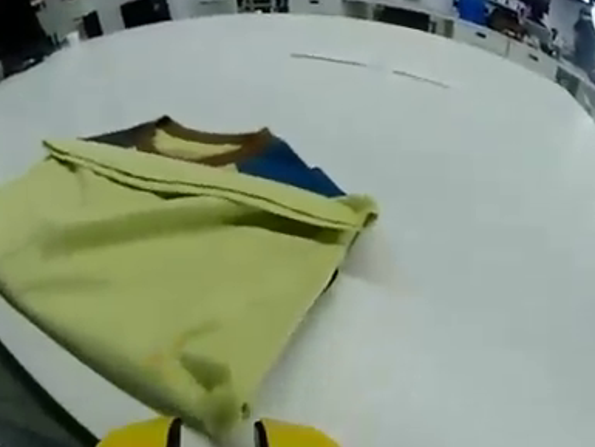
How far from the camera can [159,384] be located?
0.416 ft

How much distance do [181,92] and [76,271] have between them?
0.327m

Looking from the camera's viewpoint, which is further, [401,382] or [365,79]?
[365,79]

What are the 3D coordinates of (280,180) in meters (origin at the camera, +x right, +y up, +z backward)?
(-0.012, 0.032, -0.244)

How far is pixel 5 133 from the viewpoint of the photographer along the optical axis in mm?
421

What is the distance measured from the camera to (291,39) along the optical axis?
638mm

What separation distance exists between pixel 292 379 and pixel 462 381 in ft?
0.296

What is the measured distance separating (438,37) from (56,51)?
1733mm

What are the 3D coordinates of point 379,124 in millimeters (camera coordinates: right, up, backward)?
(90, 105, -331)

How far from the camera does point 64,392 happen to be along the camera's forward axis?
0.123 metres

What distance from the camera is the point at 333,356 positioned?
0.151 meters

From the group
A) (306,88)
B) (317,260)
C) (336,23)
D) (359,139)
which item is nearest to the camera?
(317,260)

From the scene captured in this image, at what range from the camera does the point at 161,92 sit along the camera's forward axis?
427 mm

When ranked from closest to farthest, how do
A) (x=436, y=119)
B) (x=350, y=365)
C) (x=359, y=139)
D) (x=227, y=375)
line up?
(x=227, y=375), (x=350, y=365), (x=359, y=139), (x=436, y=119)

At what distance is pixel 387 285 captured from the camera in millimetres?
183

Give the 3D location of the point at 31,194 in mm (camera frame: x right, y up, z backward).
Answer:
(-256, 41, -246)

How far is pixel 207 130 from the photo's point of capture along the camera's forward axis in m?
0.321

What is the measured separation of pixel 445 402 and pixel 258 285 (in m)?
0.116

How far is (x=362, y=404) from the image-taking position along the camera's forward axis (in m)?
0.133

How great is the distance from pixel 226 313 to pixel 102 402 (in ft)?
0.263

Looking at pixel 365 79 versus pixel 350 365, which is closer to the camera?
pixel 350 365

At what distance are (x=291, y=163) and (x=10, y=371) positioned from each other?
0.259 meters

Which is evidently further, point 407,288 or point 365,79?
point 365,79
